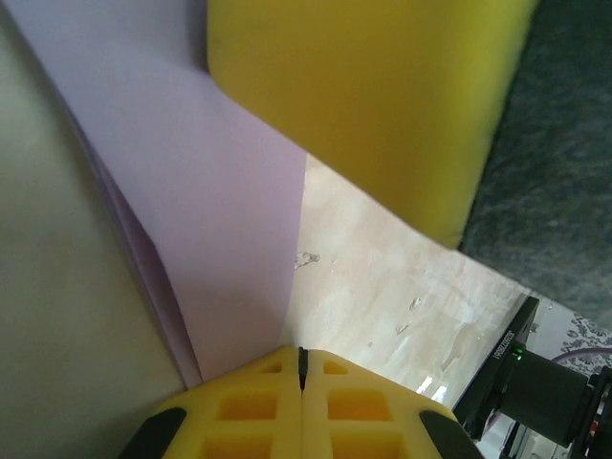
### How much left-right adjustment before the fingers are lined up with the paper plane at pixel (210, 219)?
For the paper plane at pixel (210, 219): 1.6 cm to the left.

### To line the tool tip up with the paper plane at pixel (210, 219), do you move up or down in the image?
Up, toward the paper plane at pixel (210, 219).

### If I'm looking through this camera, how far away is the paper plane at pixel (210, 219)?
6.4 cm, roughly.

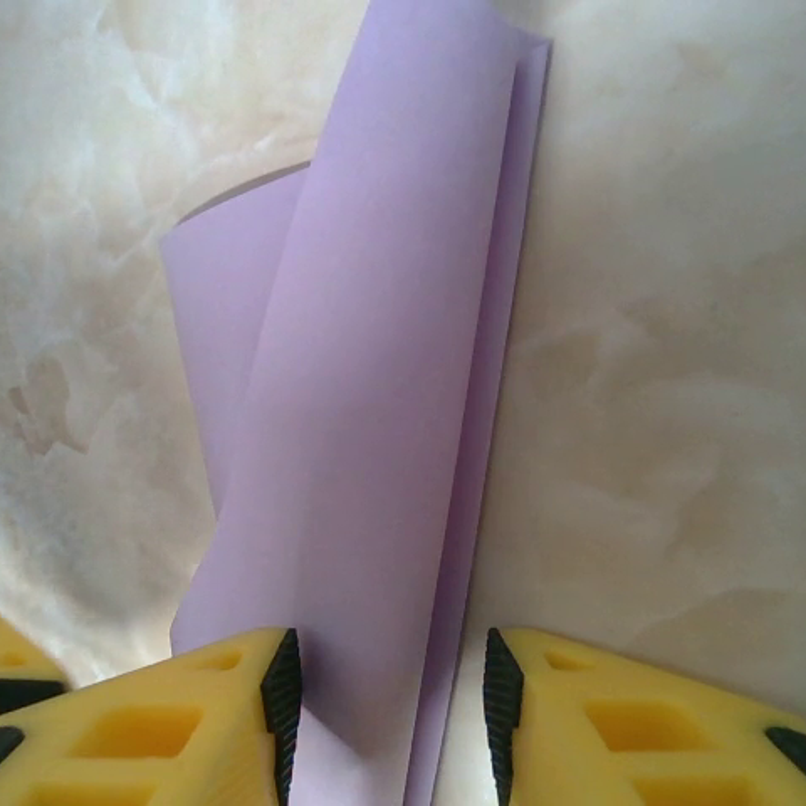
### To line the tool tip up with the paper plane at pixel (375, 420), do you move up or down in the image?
Up, toward the paper plane at pixel (375, 420).

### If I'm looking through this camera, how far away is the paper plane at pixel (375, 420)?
8.0 cm, roughly.

